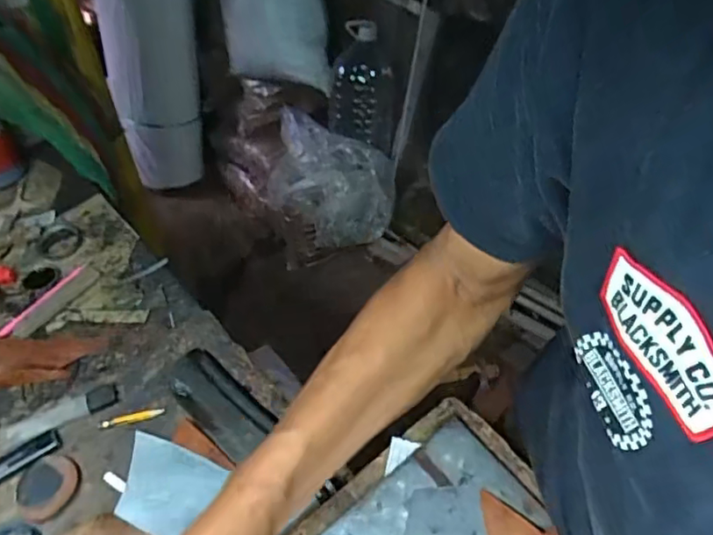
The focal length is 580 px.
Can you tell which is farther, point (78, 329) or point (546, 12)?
point (78, 329)

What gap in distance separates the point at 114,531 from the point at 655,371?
0.454m

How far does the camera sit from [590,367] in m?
0.305

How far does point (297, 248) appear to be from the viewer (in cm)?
178.2

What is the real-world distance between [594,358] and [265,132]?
170.5 cm

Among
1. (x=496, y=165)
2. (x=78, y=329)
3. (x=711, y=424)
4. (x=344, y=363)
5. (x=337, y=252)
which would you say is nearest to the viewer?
(x=711, y=424)

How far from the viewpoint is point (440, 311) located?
41.1 centimetres

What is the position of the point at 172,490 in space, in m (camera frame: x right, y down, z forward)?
(-0.161, 0.195, 0.507)

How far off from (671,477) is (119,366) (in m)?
0.529

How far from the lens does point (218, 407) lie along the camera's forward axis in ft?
1.849

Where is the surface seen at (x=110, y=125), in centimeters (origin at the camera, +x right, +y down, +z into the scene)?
(-45.2, -26.1, 104.3)

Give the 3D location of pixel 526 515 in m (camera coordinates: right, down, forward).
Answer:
(0.135, 0.197, 0.470)

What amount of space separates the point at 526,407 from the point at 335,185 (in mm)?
1216

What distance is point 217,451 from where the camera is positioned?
53.3 centimetres

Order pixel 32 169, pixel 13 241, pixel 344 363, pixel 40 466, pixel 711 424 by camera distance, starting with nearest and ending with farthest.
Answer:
pixel 711 424 → pixel 344 363 → pixel 40 466 → pixel 13 241 → pixel 32 169

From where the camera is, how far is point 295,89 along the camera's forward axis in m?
1.780

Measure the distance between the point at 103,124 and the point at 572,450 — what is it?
3.049 feet

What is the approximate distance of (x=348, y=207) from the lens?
1.636m

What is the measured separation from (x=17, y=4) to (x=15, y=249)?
0.344 m

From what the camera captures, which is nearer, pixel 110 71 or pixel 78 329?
pixel 78 329

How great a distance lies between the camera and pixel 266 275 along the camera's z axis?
73.18 inches

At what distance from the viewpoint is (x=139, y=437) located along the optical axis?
0.549 meters

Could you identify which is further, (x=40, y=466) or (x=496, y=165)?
(x=40, y=466)
